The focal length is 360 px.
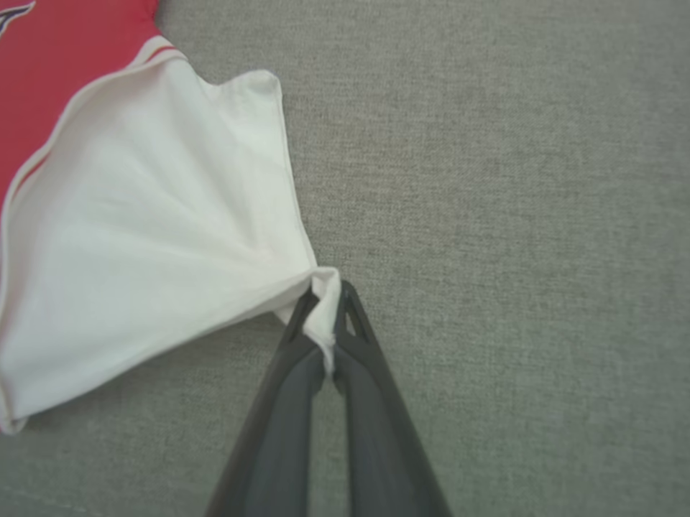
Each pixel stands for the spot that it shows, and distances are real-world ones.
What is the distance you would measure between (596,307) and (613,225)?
35 millimetres

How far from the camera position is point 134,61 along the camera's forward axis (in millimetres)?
146

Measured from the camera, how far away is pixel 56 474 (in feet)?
0.393

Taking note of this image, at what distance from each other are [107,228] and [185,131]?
0.051 metres

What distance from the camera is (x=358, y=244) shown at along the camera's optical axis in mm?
129

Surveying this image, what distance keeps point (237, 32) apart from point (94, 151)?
0.086 metres

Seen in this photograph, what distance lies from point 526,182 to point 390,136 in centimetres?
5.8

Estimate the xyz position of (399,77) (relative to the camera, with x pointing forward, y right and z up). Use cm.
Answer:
(15.7, 2.4, 8.1)

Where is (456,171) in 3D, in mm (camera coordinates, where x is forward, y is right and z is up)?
(146, 45, 35)

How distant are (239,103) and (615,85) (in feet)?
0.538

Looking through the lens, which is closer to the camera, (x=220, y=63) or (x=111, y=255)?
(x=111, y=255)

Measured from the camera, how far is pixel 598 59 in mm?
161

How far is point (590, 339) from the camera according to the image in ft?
0.419

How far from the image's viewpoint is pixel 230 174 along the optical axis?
0.457 feet

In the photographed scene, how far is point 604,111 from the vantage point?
0.155m

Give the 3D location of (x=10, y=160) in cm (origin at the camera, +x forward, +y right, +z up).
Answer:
(13.3, -14.1, 4.2)

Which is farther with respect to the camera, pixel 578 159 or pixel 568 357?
pixel 578 159

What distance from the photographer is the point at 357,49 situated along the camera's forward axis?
16.0 cm

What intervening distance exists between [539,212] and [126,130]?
17.4cm

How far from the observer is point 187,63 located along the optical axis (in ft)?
0.489
